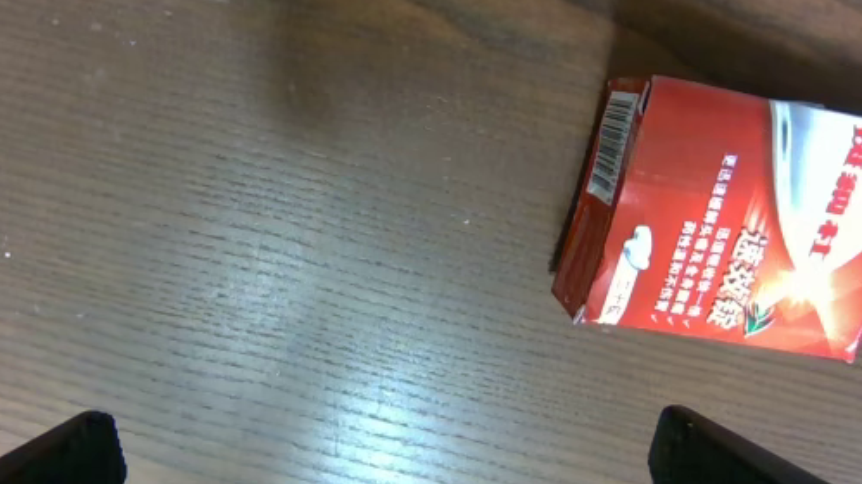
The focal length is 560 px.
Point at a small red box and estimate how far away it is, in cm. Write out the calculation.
Position in the image: (750, 210)
Edges: (719, 340), (765, 98)
Size in pixels = sqrt((765 - 719)^2 + (340 - 98)^2) = 246 px
Real size: about 6.7 cm
Depth = focal length * real size / size in pixels = 560 * 6.7 / 246 = 15.3 cm
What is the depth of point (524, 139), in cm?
17.9
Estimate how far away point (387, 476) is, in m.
0.22
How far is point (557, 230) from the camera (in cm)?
18.8
